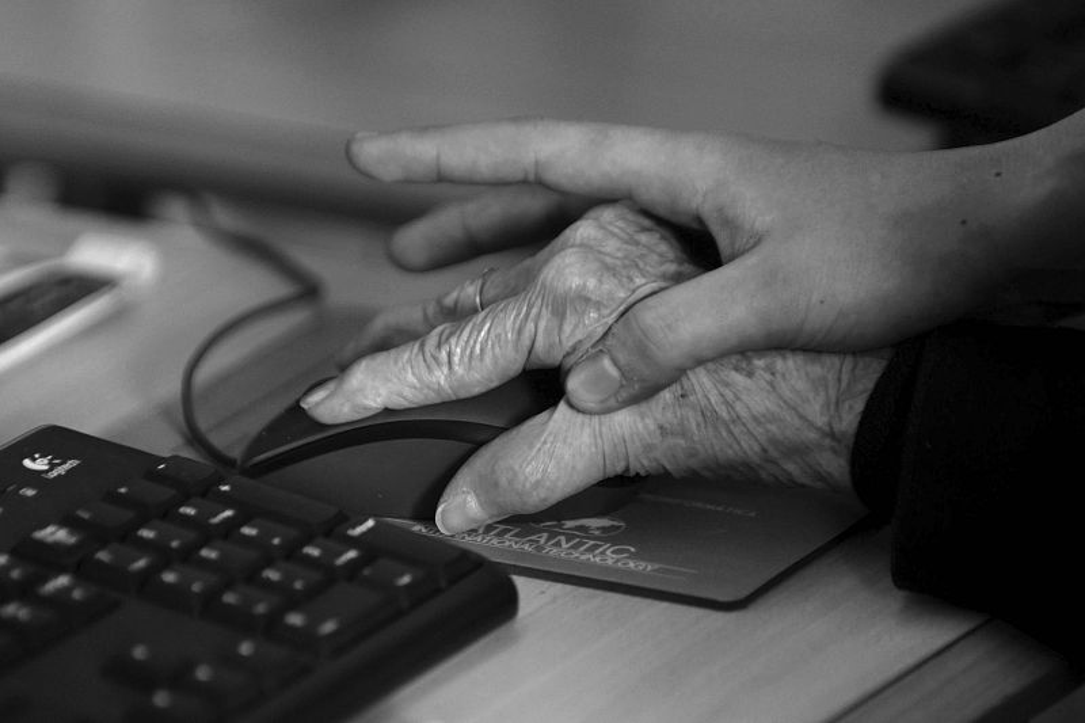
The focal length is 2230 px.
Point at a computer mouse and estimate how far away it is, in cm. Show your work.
Location: (410, 453)
Opposite edges: (242, 459), (635, 480)
Span in the image = √((635 - 242)² + (480 - 459)²) = 394 px
Actual span ≈ 10.8 cm
Depth = focal length × actual span / span in the image = 2230 × 10.8 / 394 = 61.1 cm
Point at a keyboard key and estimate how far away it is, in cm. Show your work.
Location: (410, 548)
Opposite edges: (339, 526), (474, 569)
Span in the image = √((474 - 339)² + (569 - 526)²) = 142 px
Actual span ≈ 3.5 cm
Depth = focal length × actual span / span in the image = 2230 × 3.5 / 142 = 55.0 cm
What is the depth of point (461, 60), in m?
0.915
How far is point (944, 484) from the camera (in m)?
0.561
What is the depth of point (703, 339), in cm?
59.8
